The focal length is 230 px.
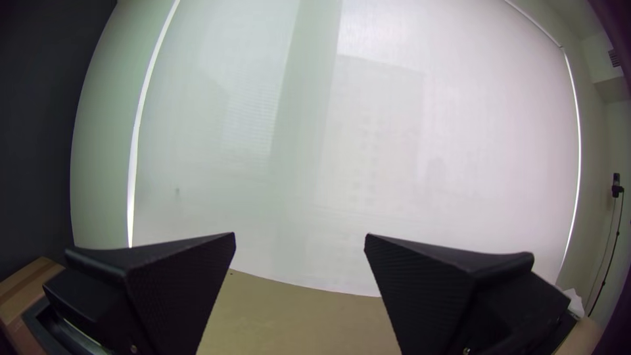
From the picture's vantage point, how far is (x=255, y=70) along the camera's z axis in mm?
533

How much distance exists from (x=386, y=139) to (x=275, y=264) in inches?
16.62

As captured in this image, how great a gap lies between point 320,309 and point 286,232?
208 mm

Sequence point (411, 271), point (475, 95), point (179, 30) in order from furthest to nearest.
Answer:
1. point (179, 30)
2. point (475, 95)
3. point (411, 271)

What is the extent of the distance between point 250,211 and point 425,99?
537 mm

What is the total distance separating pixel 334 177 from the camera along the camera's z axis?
0.536 m

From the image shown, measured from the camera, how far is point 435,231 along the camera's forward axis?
0.518 meters

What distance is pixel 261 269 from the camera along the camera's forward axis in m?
0.564

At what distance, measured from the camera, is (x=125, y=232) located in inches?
24.38

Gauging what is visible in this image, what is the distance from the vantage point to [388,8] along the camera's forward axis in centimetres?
48.7

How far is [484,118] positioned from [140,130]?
1048mm

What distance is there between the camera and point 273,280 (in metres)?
0.542

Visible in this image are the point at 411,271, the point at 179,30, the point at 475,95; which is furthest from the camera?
the point at 179,30

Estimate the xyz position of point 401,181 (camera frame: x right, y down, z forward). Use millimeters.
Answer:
(247, 3, 522)

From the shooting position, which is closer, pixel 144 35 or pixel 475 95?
pixel 475 95

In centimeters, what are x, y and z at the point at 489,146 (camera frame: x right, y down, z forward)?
(54.8, -10.0, 48.7)

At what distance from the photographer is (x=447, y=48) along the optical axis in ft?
1.570

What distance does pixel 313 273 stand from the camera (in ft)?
1.808

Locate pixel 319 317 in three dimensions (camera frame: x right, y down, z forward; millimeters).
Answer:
(37, 285, 408)

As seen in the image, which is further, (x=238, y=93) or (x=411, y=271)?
(x=238, y=93)

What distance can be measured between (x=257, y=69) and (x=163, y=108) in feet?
1.021

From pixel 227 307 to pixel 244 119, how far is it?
17.25 inches
